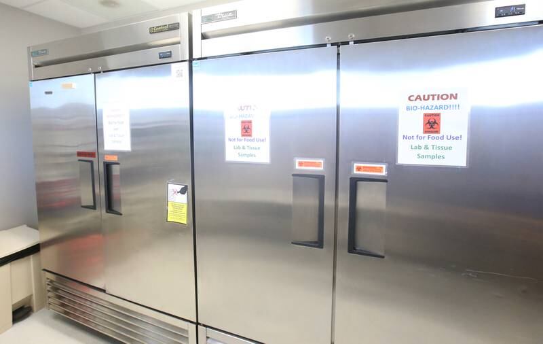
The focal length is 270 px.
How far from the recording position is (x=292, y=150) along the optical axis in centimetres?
134

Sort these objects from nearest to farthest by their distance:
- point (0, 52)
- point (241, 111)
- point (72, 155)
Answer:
1. point (241, 111)
2. point (72, 155)
3. point (0, 52)

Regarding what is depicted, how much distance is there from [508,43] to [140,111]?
1.85 metres

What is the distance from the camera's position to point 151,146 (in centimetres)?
169

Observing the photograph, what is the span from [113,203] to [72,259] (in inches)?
26.0

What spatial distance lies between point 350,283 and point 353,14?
1.25m

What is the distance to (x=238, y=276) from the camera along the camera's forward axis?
152 centimetres

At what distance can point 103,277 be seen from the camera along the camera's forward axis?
197 cm

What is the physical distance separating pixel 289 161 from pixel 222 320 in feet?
3.36

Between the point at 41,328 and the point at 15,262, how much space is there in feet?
1.89

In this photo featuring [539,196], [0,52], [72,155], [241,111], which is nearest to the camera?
[539,196]

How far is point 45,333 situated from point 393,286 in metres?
2.64

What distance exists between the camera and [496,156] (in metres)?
1.05

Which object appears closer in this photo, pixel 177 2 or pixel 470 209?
pixel 470 209

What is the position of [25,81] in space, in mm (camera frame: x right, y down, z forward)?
(-2462, -900, 2684)

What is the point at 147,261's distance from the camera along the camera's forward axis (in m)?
1.78

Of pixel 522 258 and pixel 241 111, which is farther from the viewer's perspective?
pixel 241 111

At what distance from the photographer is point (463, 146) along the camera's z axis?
1084 millimetres

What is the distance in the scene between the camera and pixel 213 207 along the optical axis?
1.55 meters

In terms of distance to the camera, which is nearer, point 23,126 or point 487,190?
point 487,190

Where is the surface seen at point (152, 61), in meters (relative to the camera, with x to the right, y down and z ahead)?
(-0.72, -0.67, 1.63)

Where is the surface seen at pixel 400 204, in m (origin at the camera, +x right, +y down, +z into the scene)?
(0.57, 0.14, 1.18)

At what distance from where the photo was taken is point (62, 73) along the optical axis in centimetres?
198
